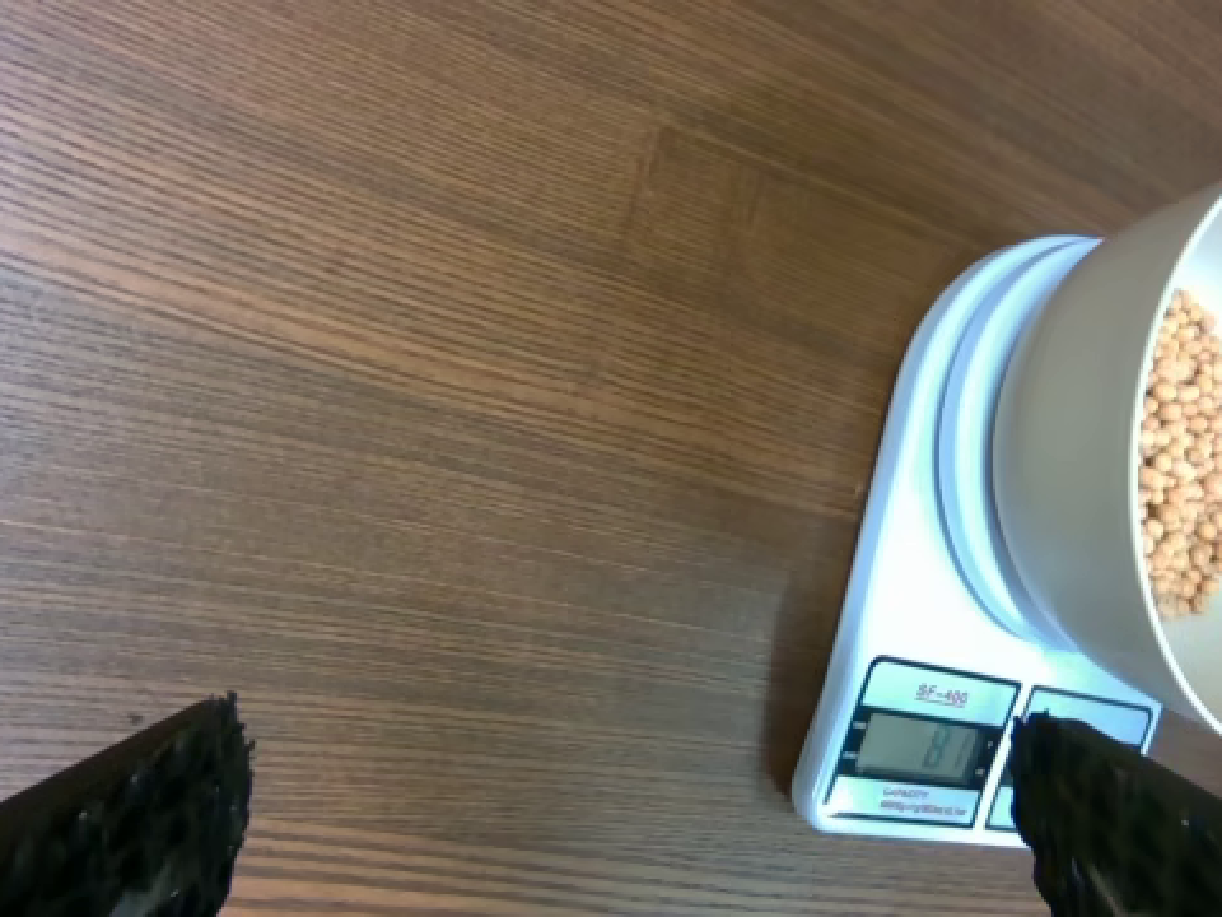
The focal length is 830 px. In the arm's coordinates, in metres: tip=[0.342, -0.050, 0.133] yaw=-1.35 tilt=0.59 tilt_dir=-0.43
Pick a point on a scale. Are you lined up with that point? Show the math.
Scale: at (950, 658)
Going straight down, the gripper lands at: (451, 580)
Offset right in the picture ≈ 0.157 m
Offset up in the picture ≈ -0.029 m
Picture right, in the arm's axes = (cos(yaw), sin(yaw)) = (cos(-1.35), sin(-1.35)) = (0.219, -0.976)
Picture up, in the arm's axes = (-sin(yaw), cos(yaw)) = (0.976, 0.219)
Move = offset right * picture right + offset up * picture up = 0.157 * (0.219, -0.976) + (-0.029) * (0.976, 0.219) = (0.006, -0.160) m
Goal = tip + move = (0.342, -0.050) + (0.006, -0.160) = (0.348, -0.210) m
Distance to move = sqrt(0.006^2 + (-0.160)^2) = 0.160 m
Lined up (within 0.02 m)? 0.160 >= 0.02, so no
